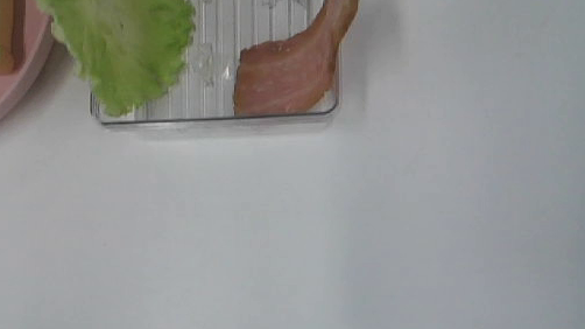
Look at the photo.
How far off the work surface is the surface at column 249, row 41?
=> ~0.0 cm
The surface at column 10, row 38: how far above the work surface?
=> ~1.6 cm
